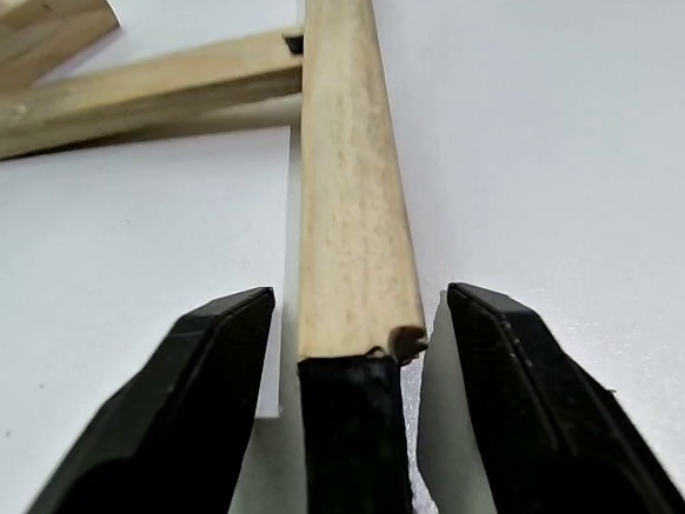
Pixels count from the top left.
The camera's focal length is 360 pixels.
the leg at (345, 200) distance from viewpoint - 9 cm
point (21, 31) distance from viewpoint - 18 cm
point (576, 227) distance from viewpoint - 11 cm
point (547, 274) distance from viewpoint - 10 cm
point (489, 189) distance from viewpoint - 12 cm
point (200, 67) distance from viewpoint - 14 cm
